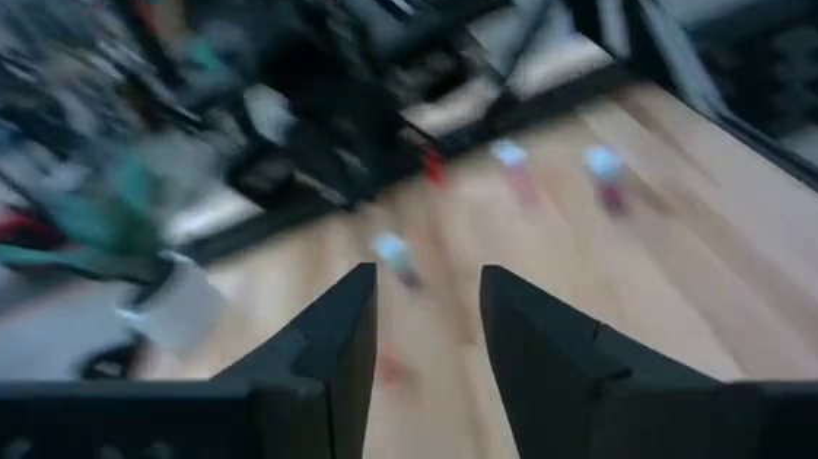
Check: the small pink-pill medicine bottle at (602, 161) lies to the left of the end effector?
No

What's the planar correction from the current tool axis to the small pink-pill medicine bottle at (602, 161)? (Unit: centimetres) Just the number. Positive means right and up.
18.2, -5.5

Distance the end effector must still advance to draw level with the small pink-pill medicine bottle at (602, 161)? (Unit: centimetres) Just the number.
31.4

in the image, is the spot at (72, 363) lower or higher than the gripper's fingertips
Lower

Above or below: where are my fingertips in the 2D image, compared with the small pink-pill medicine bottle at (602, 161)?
Below

